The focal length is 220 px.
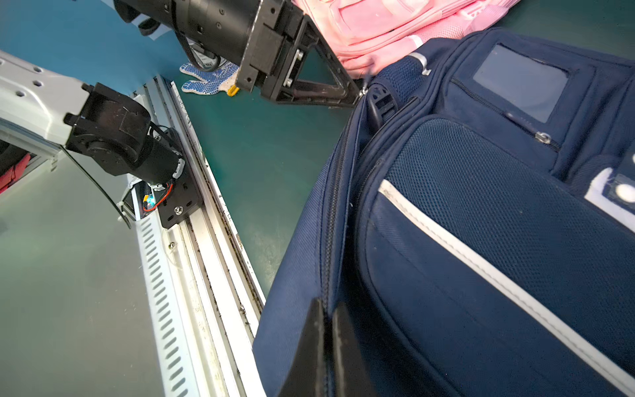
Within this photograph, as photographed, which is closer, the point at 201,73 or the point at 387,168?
the point at 387,168

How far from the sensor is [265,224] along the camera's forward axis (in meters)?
0.321

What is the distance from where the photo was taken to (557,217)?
0.484 ft

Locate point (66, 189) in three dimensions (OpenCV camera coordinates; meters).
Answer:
(-0.535, -0.007, 0.476)

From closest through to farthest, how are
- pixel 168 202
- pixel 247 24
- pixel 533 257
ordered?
pixel 533 257 < pixel 247 24 < pixel 168 202

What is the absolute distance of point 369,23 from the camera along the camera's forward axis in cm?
30.8

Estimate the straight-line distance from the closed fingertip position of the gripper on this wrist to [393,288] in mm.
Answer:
57

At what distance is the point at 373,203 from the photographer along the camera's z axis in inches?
5.86

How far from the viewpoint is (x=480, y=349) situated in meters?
0.122

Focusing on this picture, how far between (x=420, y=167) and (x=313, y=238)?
94 millimetres

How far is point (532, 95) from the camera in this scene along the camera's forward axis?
22.4 centimetres

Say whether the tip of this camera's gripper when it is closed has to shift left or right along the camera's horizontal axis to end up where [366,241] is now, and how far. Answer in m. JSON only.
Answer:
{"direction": "right", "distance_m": 0.027}

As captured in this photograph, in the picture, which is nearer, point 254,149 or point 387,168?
point 387,168

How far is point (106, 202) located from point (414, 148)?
54.2 cm

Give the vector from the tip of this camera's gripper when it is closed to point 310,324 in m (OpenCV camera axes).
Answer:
(-0.007, -0.008, -0.016)

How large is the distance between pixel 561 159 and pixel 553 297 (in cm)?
13.4

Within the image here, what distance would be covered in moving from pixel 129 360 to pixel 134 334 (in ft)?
0.090

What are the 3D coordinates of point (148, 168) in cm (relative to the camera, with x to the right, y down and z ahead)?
(-25.9, -3.7, 34.5)

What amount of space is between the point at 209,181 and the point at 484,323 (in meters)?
0.388

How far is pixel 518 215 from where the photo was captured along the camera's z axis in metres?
0.145

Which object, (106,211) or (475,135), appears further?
(106,211)

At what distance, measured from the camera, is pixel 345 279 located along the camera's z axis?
131 mm

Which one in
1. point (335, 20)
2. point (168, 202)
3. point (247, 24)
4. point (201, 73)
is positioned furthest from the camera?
point (201, 73)

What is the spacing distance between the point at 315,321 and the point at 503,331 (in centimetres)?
11.5

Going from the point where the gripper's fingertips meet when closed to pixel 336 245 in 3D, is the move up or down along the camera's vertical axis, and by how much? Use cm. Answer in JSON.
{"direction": "up", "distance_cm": 2.8}

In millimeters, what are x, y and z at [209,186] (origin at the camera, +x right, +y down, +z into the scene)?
(-180, -12, 378)

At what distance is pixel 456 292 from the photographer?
5.13 inches
